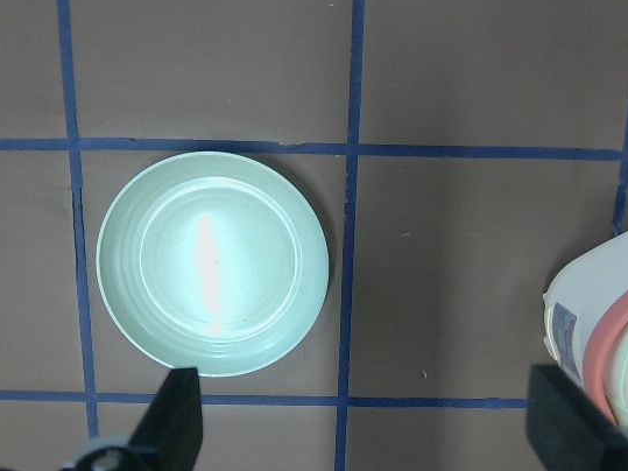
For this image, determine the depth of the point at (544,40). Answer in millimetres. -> 465 mm
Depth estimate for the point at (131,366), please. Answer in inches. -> 19.7 in
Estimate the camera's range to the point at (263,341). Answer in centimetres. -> 49.3 cm
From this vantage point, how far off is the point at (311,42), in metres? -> 0.465 m
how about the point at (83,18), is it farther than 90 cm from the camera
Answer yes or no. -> no
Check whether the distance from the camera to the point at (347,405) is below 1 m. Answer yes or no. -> yes
